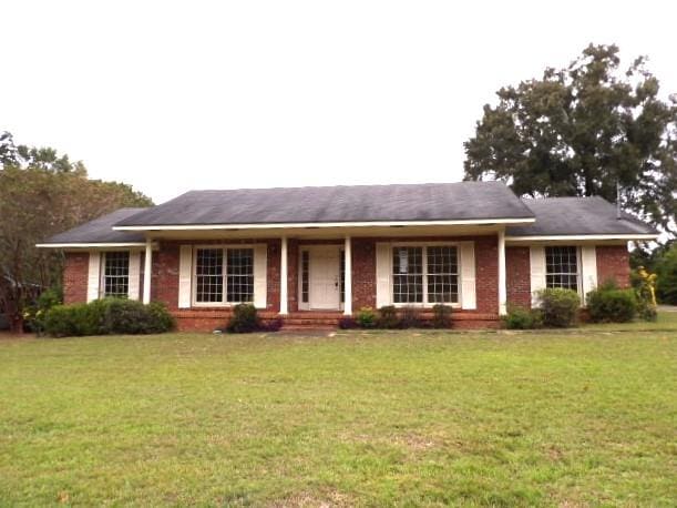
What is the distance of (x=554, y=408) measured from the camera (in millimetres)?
5910

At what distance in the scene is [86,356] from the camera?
35.6 ft

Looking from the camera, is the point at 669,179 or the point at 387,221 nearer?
the point at 387,221

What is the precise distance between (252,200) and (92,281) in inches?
227

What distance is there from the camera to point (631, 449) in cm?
456

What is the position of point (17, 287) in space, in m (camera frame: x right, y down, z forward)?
(-11.65, 1.23, 19.80)

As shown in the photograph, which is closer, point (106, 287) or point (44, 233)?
point (106, 287)

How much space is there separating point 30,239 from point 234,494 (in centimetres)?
1993

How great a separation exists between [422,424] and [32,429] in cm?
389

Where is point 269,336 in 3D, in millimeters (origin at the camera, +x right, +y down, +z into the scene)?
(-1724, 2072, 13703)

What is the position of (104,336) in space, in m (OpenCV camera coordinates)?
(-6.26, 2.21, 14.62)

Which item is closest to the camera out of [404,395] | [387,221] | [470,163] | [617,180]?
[404,395]

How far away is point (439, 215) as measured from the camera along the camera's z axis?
1481 cm

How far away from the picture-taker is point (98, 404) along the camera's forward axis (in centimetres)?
647

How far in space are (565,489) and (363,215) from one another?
1184cm

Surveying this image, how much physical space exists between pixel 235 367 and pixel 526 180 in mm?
29766

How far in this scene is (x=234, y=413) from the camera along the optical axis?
19.5 ft

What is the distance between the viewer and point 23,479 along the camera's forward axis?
162 inches

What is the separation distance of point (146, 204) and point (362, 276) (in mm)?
20517

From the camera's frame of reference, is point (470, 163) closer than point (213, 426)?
No

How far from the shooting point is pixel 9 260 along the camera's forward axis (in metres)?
19.7

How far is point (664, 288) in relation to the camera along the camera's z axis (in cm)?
2727

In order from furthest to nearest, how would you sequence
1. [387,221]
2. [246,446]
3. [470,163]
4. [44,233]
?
[470,163] → [44,233] → [387,221] → [246,446]
